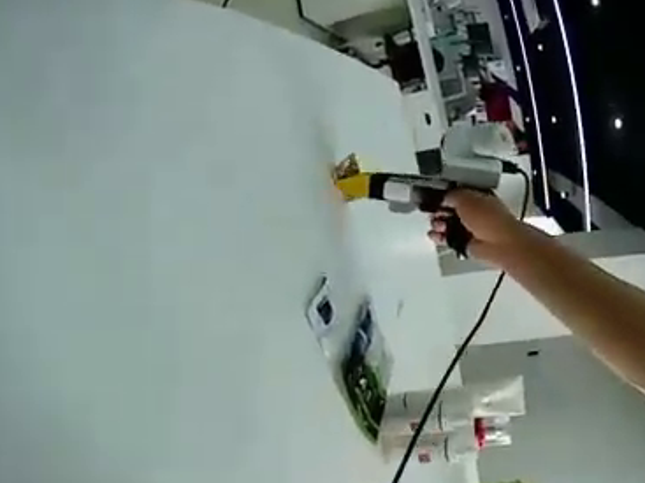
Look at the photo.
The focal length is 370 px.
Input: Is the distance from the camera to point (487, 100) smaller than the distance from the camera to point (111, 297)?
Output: No.
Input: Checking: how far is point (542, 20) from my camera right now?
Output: 4.25 m.
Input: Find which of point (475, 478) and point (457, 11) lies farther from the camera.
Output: Point (457, 11).
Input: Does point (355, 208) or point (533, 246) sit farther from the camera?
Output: Point (355, 208).
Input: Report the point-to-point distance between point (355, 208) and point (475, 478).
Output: 1.42 m.
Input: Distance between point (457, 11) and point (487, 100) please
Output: 2.04 m.
